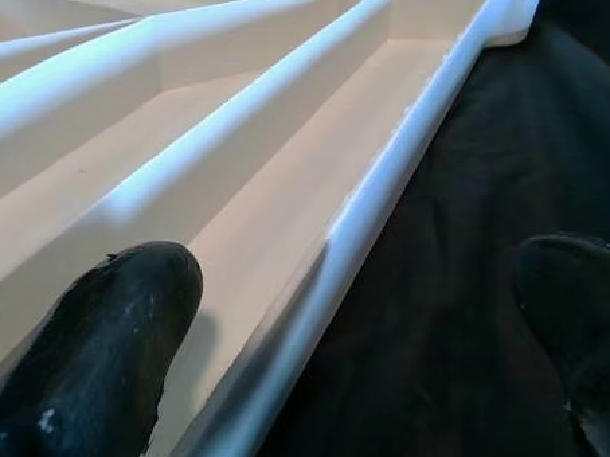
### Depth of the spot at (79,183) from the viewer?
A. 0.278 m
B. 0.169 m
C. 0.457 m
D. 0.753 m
B.

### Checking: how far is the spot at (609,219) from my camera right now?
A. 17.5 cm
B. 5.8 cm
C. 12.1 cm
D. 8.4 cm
A.

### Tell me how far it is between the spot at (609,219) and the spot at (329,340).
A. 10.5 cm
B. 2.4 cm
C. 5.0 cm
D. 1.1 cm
A.

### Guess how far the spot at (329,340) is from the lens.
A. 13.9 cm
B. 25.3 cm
A.

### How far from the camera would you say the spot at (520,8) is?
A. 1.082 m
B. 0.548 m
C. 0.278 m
C.

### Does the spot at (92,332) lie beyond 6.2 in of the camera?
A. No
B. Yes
A.

